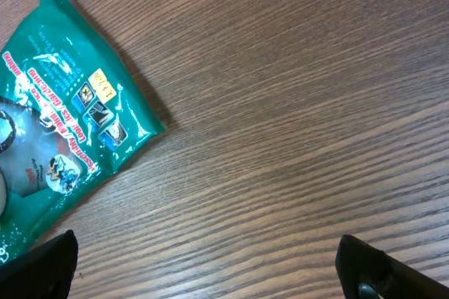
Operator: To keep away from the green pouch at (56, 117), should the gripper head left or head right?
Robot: Right
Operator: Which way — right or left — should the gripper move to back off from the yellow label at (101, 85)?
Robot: Right
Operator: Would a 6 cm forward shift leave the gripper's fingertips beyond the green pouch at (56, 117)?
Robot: No
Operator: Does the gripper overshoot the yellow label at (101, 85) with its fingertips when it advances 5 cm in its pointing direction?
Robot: No
